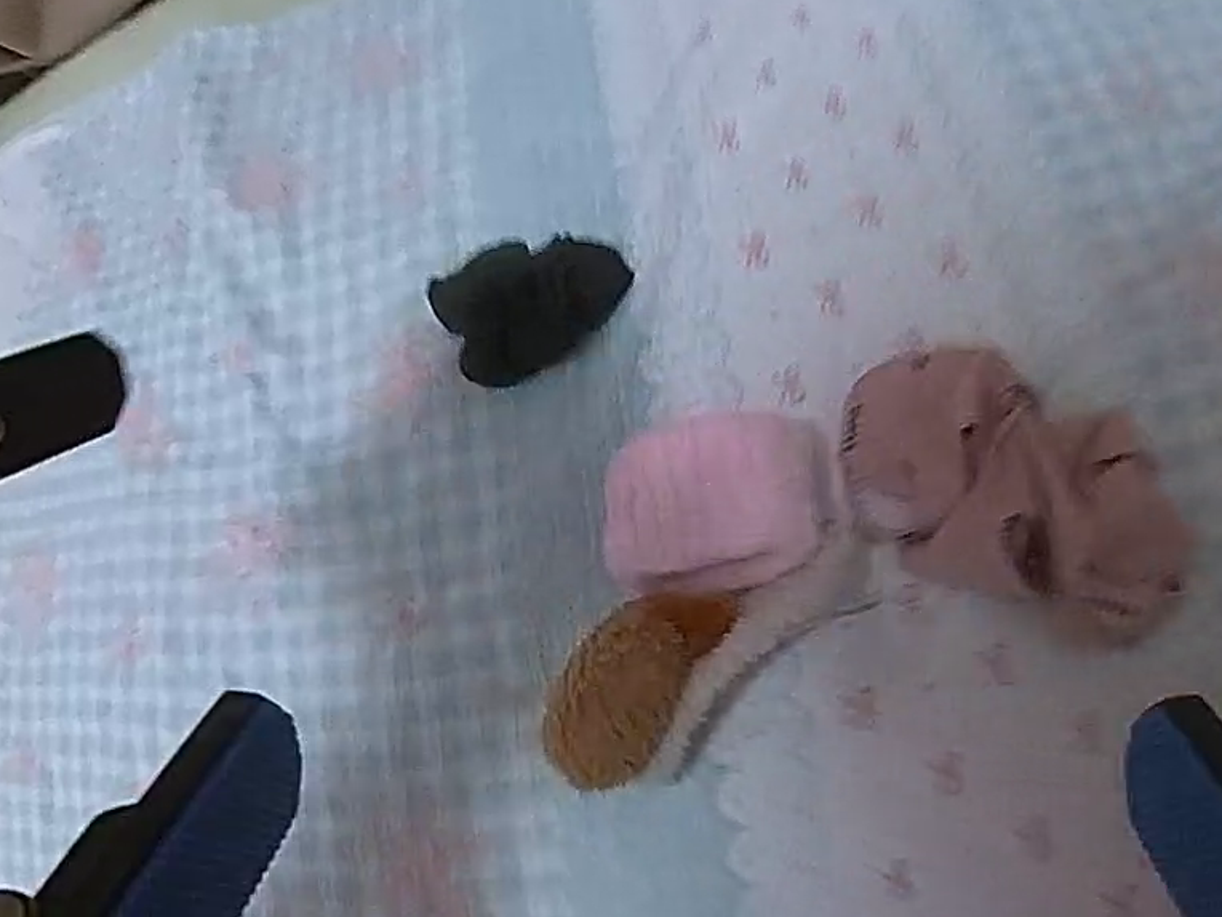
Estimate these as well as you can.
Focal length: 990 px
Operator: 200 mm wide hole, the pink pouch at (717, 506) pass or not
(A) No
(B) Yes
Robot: B
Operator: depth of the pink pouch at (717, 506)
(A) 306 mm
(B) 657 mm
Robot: A
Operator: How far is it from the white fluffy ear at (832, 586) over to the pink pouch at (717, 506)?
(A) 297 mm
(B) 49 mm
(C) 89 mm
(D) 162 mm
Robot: B
